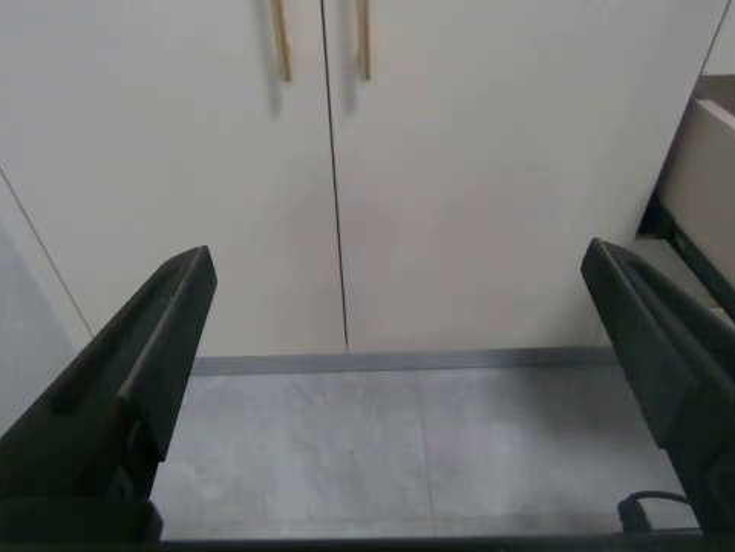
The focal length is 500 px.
Find the depth of pixel [199, 103]. Give it in mm. approx. 554 mm
How far does the doors @ [342, 155] lie from the point of view of this shot? Give it in mm. approx. 606 mm
How far off is pixel [581, 304] from whoever took this picture? Give it in mm. approx. 801 mm
